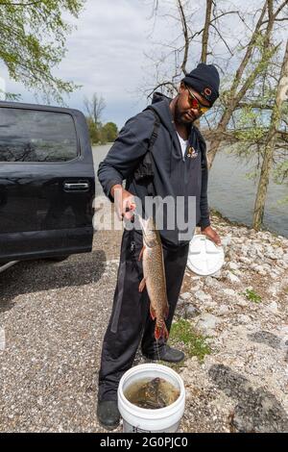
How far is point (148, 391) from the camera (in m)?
2.223
